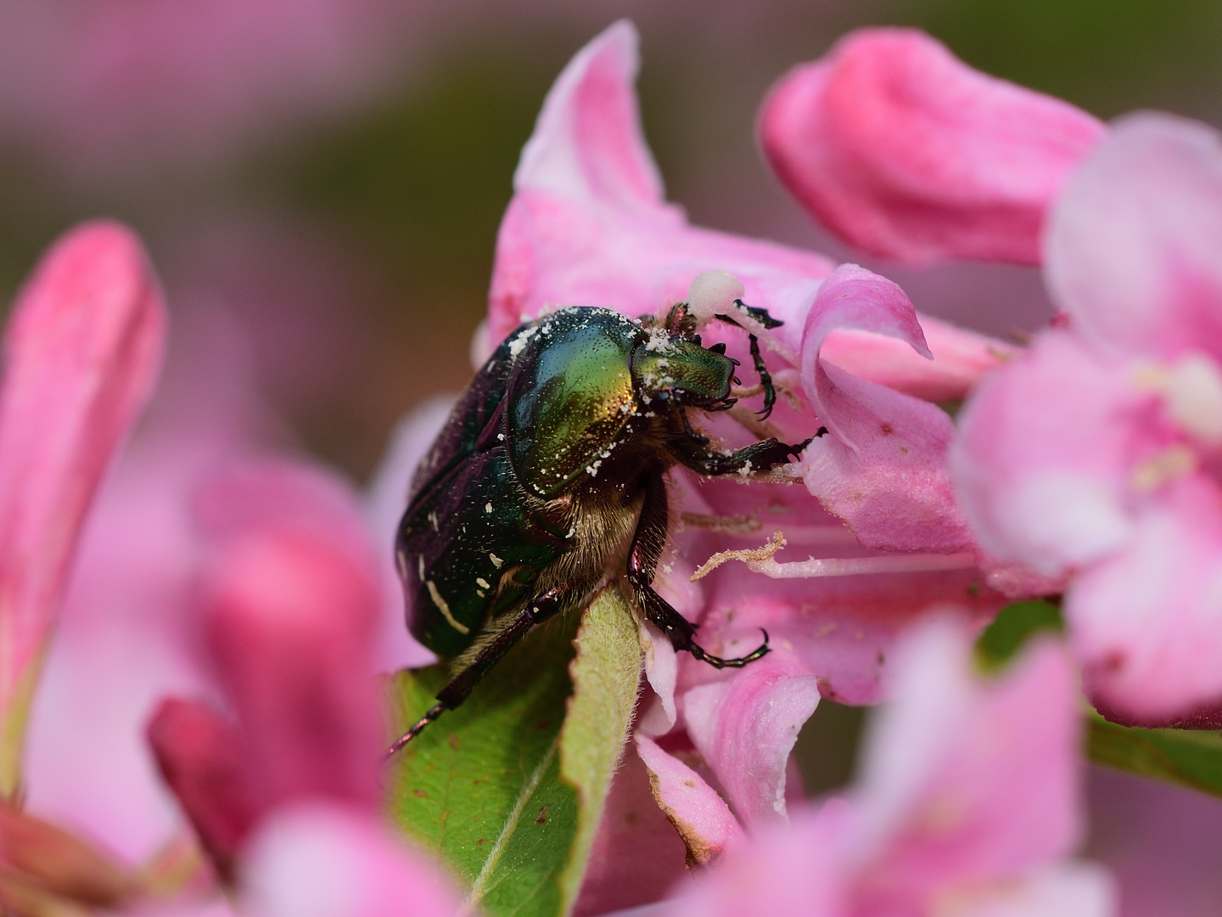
From where the picture was taken, the pink flower near column 721, row 525 is about 8.7cm away.
The distance of the rose chafer beetle near column 563, row 482 from the pink flower near column 721, row 525 is about 0.7cm.
